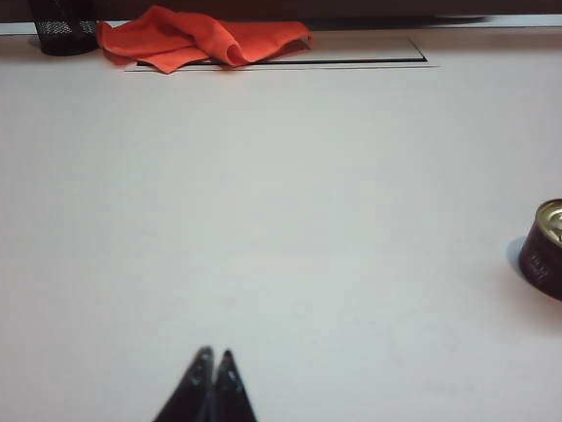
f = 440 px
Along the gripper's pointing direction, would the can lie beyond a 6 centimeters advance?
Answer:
yes
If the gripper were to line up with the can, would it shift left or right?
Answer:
right
